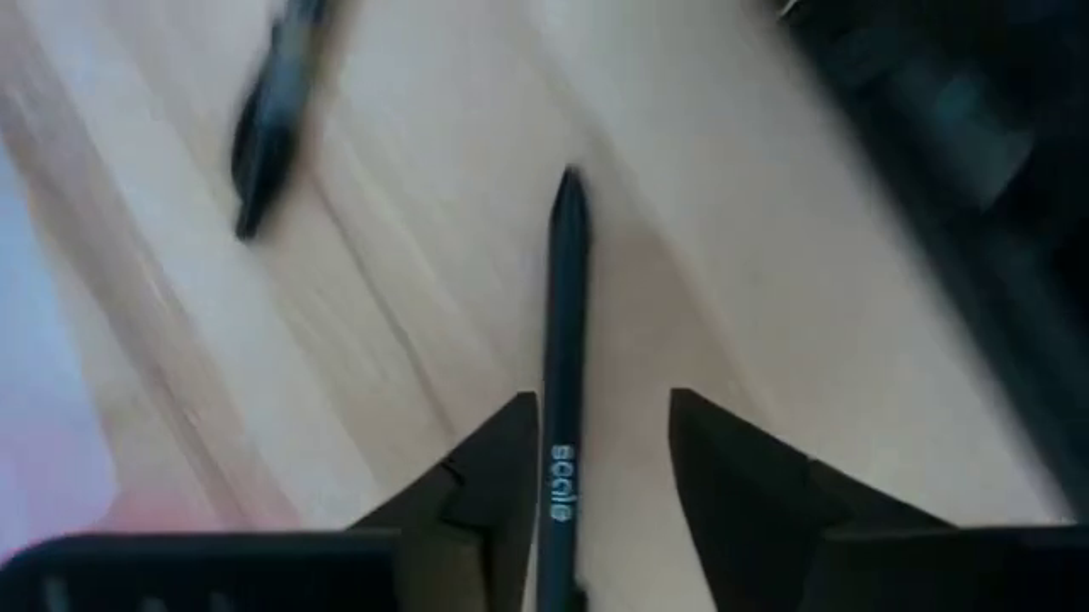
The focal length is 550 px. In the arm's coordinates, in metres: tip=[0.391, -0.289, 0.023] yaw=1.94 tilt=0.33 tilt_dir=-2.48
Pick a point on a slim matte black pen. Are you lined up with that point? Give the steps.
Slim matte black pen: at (565, 340)
Where the gripper would land: (600, 391)
Offset right in the picture ≈ -0.008 m
Offset up in the picture ≈ 0.012 m
Picture right, in the arm's axes = (cos(yaw), sin(yaw)) = (cos(1.94), sin(1.94)) = (-0.361, 0.933)
Picture up, in the arm's axes = (-sin(yaw), cos(yaw)) = (-0.933, -0.361)
Move = offset right · picture right + offset up · picture up = -0.008 · (-0.361, 0.933) + 0.012 · (-0.933, -0.361) = (-0.008, -0.012) m
New position = tip + move = (0.391, -0.289) + (-0.008, -0.012) = (0.383, -0.301) m
Length of the move = √((-0.008)² + (-0.012)²) = 0.014 m
Lined up (within 0.02 m)? 0.014 < 0.02, so yes
